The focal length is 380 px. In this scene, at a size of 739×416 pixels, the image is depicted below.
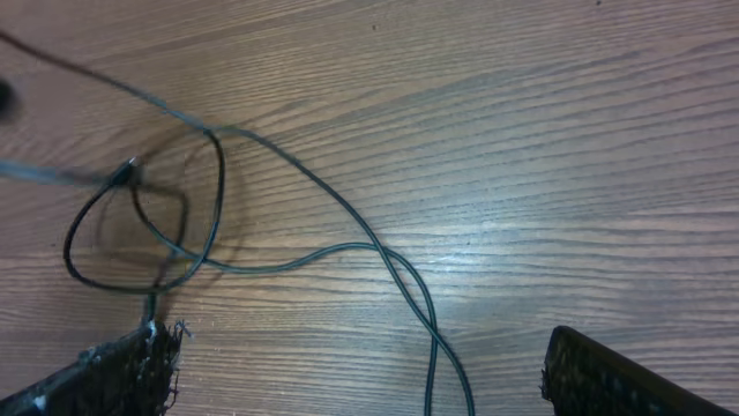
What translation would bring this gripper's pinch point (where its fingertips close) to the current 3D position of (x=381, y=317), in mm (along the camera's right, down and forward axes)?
(11, 45, 177)

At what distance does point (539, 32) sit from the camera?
0.959 feet

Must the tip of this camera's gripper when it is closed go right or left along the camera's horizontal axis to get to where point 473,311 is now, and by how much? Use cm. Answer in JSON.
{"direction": "right", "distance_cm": 7.4}

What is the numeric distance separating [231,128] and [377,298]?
201 millimetres

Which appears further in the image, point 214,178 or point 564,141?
point 214,178

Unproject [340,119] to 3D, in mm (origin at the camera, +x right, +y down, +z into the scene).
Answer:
(-22, -73, 317)

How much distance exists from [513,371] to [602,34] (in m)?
0.25

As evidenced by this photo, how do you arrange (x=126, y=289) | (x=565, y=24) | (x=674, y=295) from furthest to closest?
(x=126, y=289) → (x=565, y=24) → (x=674, y=295)

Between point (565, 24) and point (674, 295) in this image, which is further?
point (565, 24)

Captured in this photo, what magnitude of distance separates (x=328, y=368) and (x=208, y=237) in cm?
14.9

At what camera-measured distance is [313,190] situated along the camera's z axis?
30.8 centimetres

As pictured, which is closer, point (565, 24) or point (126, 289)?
point (565, 24)

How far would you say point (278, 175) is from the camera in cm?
31.9

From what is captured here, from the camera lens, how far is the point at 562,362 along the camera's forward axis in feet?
0.28

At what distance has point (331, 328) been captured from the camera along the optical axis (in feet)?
0.91

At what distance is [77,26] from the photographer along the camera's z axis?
1.398 feet

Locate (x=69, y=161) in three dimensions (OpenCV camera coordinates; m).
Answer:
(-0.304, -0.046, 0.380)

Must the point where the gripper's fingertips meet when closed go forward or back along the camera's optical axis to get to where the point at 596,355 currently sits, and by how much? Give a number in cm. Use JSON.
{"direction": "back", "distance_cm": 2.0}

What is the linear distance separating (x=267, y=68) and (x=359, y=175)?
5.61 inches

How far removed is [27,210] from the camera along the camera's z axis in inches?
14.89

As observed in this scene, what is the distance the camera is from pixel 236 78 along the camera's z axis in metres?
0.35

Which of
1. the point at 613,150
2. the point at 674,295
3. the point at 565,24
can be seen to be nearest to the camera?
the point at 674,295

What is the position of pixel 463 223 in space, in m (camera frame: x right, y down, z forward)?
(0.071, 0.013, 0.273)

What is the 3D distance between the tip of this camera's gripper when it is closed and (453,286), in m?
0.18

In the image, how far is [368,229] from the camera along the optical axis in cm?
28.7

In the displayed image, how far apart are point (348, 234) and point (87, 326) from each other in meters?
0.25

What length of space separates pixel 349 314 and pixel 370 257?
0.148 ft
